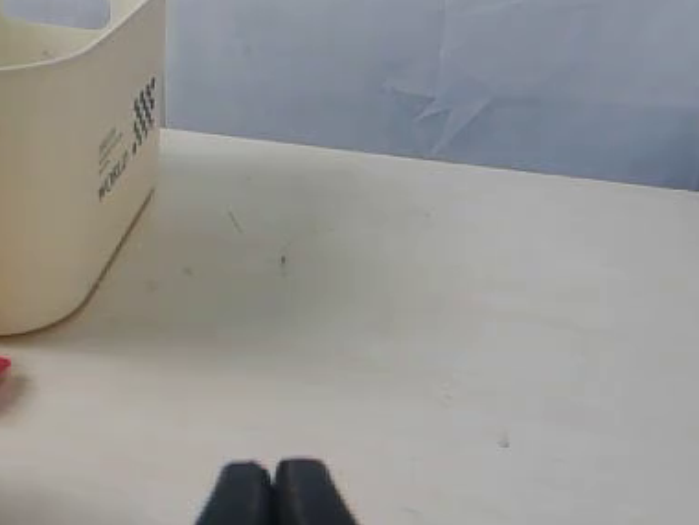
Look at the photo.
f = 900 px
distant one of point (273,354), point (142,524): Point (273,354).
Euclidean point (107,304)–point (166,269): 48 mm.
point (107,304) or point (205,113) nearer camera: Point (107,304).
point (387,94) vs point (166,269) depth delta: 289 mm.
